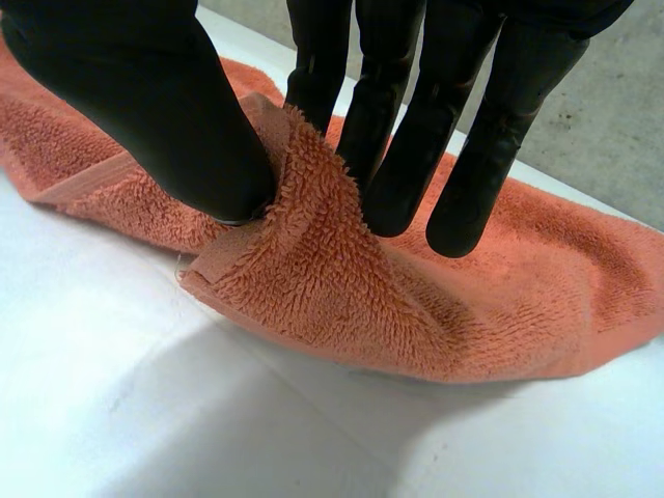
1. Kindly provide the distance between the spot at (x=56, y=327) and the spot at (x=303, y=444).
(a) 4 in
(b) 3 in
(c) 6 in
(a)
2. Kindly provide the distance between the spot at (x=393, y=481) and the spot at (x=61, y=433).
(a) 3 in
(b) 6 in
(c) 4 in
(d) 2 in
(c)
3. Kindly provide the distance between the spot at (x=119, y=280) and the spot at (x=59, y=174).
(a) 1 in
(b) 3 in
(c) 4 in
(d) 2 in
(b)
